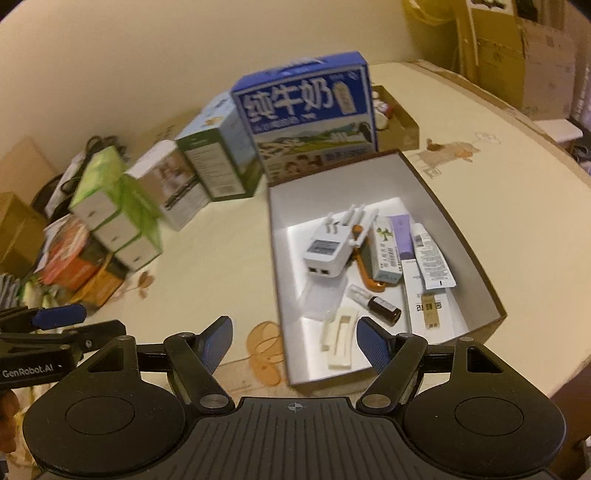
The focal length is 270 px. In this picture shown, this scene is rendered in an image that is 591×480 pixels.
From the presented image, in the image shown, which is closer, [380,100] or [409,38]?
[380,100]

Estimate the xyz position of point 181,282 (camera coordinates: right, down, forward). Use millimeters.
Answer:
(-242, 57, 559)

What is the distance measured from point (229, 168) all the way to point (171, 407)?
0.604 meters

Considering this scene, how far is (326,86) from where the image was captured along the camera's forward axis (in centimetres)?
37.8

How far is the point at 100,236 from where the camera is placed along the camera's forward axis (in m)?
0.517

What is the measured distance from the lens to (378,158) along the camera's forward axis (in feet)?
1.494

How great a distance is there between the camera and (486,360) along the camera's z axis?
0.067 m

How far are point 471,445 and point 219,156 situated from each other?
2.050 ft

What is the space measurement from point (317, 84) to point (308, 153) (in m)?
0.138

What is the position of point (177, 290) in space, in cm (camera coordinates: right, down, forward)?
(-24.7, 7.3, 54.7)

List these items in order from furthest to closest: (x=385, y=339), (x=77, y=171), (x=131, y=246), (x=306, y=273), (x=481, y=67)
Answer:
(x=77, y=171)
(x=481, y=67)
(x=131, y=246)
(x=306, y=273)
(x=385, y=339)

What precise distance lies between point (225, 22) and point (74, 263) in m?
1.055

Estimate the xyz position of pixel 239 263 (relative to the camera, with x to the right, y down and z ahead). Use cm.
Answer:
(-11.0, 1.5, 54.3)

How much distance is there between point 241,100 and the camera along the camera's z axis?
16.00 inches

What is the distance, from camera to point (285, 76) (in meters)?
0.372

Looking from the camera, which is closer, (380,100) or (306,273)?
(306,273)

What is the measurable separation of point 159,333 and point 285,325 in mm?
317

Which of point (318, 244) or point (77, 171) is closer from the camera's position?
point (318, 244)

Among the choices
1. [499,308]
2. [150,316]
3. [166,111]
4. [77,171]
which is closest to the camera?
[499,308]

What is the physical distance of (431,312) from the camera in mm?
338

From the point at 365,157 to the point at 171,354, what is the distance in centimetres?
45.8

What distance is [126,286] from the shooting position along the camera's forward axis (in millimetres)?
606

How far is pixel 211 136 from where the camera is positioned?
528mm
